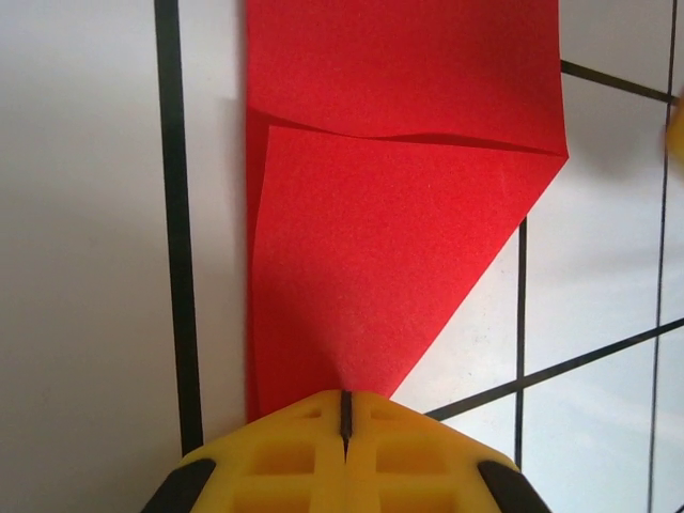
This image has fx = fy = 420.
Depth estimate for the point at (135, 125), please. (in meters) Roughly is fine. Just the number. 0.07
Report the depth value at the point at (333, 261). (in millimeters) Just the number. 91
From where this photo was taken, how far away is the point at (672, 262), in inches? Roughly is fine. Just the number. 8
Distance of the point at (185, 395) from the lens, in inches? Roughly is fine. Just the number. 3
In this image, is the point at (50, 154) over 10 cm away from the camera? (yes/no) no
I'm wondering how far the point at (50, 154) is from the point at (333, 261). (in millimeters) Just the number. 53
